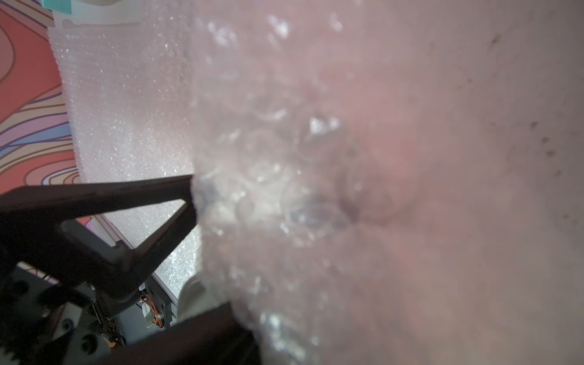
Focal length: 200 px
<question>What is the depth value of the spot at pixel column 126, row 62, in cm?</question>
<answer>It's 25.1 centimeters away.</answer>
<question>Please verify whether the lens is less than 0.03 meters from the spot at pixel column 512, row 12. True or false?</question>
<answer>False</answer>
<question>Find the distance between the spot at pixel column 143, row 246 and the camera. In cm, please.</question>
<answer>Around 12.0 centimeters.</answer>
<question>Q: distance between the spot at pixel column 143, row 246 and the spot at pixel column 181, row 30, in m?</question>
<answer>0.172 meters</answer>
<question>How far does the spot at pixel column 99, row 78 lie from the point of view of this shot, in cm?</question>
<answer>Roughly 30.8 centimeters.</answer>
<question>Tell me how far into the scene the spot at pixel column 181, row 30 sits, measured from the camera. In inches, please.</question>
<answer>I'd say 7.1 inches.</answer>
